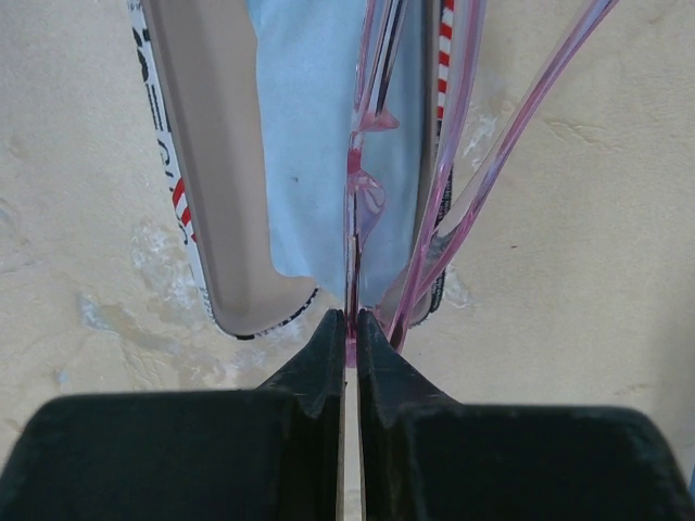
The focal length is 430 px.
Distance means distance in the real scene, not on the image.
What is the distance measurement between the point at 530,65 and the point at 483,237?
7.9cm

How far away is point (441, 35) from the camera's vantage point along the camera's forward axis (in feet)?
0.455

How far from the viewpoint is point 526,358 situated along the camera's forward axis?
0.249 m

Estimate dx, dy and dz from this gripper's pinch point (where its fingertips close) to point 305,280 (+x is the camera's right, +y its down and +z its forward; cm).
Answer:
(-2.3, -1.1, 5.5)

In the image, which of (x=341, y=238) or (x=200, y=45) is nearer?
(x=200, y=45)

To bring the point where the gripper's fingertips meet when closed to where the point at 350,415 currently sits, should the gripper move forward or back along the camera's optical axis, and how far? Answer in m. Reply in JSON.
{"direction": "back", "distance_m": 0.042}

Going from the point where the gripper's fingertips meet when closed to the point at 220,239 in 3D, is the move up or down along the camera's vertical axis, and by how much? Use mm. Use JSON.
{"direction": "up", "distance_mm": 29}

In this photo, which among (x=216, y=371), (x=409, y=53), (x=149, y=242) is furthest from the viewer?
(x=216, y=371)

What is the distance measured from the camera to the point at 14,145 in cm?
18.1

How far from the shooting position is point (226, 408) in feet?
0.109

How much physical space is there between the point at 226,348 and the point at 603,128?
217 millimetres

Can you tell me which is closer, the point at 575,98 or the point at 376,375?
the point at 376,375

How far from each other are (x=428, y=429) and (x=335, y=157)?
0.494ft

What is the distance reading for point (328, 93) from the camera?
0.526ft

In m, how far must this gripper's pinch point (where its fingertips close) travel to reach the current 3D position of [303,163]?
0.070

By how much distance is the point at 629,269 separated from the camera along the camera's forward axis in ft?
0.744

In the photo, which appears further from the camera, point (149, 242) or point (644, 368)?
point (644, 368)

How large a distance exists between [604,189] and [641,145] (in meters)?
0.024

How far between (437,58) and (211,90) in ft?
0.265

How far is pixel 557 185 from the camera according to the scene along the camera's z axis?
0.204 m

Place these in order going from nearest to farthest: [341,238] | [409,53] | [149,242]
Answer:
1. [409,53]
2. [341,238]
3. [149,242]

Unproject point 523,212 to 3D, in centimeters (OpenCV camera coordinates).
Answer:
(8.2, -2.7, 20.9)

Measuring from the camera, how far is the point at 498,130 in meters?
0.191

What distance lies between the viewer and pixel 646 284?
231 mm

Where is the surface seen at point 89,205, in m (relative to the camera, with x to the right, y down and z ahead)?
(-0.123, -0.028, 0.194)

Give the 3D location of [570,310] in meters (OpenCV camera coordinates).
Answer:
(0.119, 0.024, 0.236)

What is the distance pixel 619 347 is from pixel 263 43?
248 millimetres
